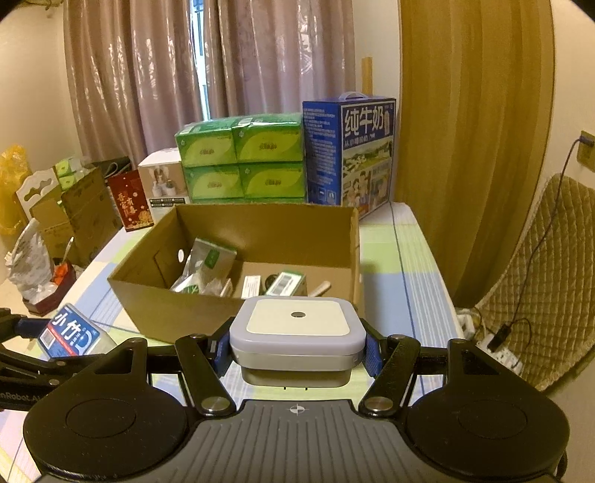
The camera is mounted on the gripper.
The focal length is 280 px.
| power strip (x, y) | (501, 353) |
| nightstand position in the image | Can't see any nightstand. |
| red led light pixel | No red led light visible. |
